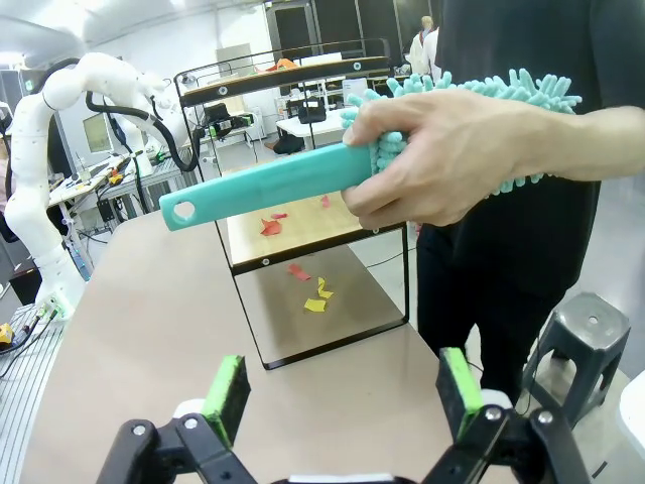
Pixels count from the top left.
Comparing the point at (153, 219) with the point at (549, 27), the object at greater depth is the point at (153, 219).
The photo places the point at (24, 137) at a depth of 0.70 m.
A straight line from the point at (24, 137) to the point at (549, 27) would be 1.09 m long.
